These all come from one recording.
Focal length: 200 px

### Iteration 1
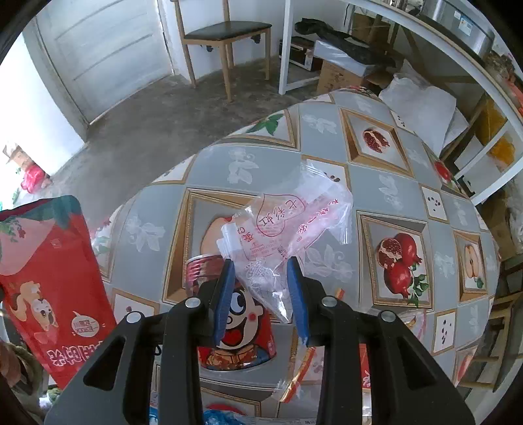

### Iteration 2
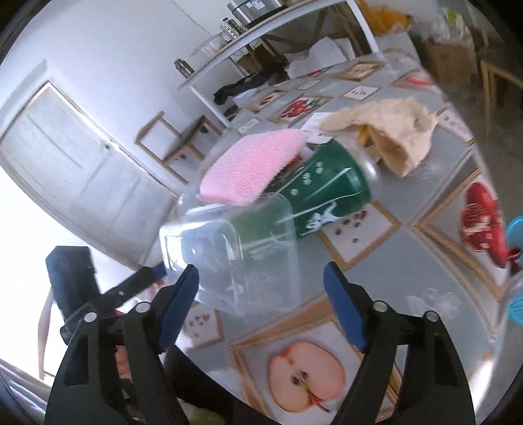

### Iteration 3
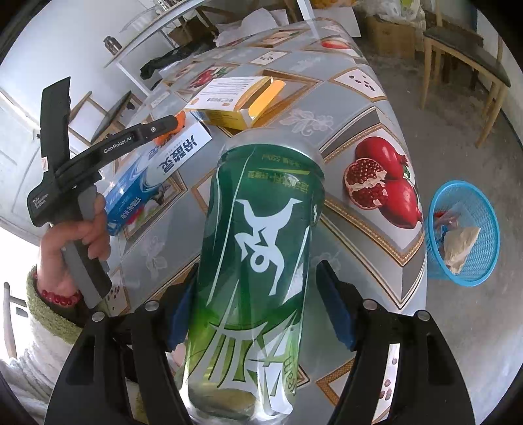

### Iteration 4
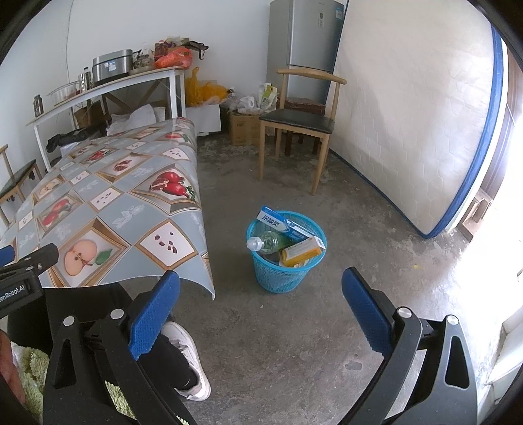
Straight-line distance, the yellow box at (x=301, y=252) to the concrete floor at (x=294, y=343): 31.0 cm.
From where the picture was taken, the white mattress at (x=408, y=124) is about 90.6 cm away.
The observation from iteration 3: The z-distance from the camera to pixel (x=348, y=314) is 6.9 cm.
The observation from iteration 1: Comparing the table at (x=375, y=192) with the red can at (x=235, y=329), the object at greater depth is the table.
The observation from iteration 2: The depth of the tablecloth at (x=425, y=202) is 13.4 cm.
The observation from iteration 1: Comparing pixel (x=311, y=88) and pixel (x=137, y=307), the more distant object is pixel (x=311, y=88).
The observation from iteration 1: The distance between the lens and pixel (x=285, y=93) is 106.8 cm.
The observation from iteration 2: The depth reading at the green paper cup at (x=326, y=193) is 14.3 cm.
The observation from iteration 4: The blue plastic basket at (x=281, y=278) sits 58.4 cm from the camera.
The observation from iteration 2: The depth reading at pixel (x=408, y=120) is 16.3 cm.
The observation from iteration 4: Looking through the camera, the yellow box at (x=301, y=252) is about 58.9 cm away.
